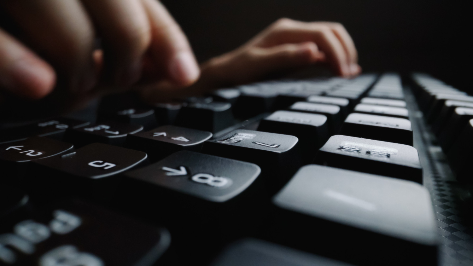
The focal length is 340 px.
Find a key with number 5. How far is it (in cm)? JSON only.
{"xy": [84, 168], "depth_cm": 4.0}
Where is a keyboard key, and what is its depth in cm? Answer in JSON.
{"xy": [198, 175], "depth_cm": 3.8}
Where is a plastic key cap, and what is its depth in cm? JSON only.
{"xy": [371, 157], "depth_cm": 4.1}
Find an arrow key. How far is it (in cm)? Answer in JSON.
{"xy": [167, 141], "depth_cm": 4.9}
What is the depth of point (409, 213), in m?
0.031
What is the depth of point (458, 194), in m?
0.046
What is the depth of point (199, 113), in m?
0.064
